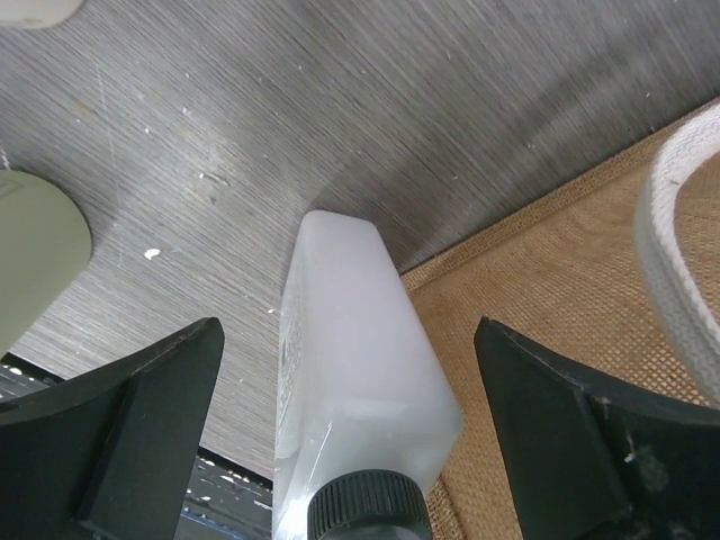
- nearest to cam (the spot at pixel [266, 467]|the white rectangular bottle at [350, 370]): white rectangular bottle at [350, 370]
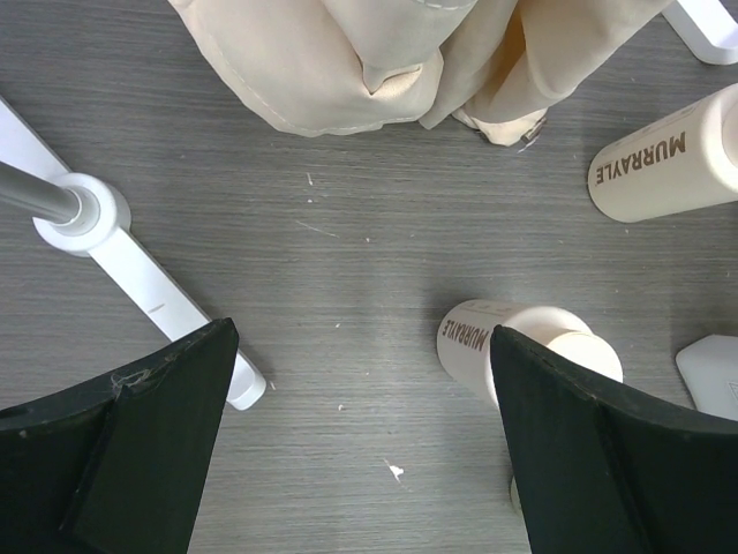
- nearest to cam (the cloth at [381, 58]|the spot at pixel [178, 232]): cloth at [381, 58]
